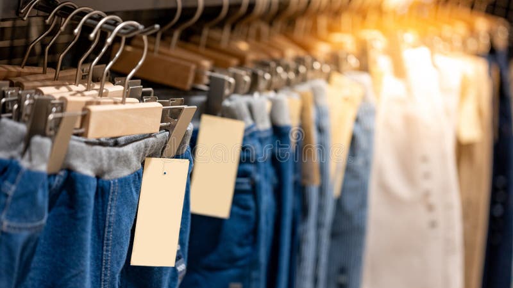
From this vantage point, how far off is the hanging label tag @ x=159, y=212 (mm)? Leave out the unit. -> 962
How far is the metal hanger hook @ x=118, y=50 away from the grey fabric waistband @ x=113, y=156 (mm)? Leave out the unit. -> 130
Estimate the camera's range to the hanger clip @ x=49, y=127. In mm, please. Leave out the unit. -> 822
